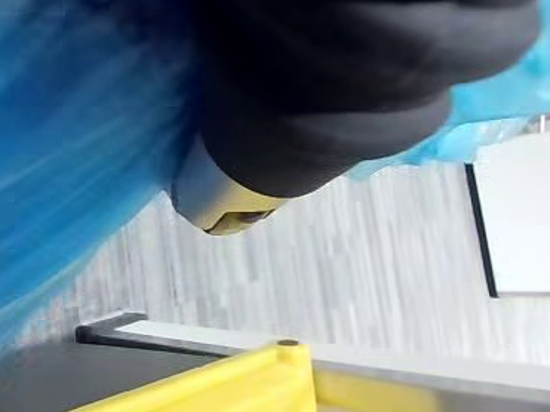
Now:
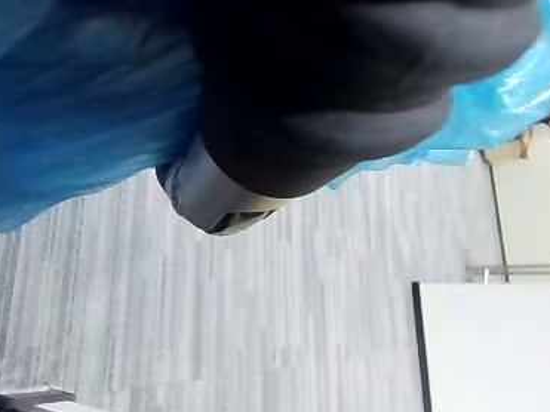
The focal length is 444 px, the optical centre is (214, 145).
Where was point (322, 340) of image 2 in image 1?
[372, 223]
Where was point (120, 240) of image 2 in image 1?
hidden
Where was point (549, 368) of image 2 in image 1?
out of view
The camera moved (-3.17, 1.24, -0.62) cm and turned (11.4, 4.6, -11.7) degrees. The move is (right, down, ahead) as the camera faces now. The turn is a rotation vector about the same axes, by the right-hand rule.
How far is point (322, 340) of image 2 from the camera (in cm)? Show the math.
In image 1: (372, 223)
Lens distortion: small
Without the rotation = (372, 223) rotated by (-11.4, -4.6, 11.7) degrees = (313, 344)
Disparity in x = 313 - 322 = -9 px, too small to triangulate
Depth by eye ≈ 139.8 cm
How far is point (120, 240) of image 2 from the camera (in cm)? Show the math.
In image 1: hidden, so can't triangulate
Depth by eye ≈ 84.8 cm
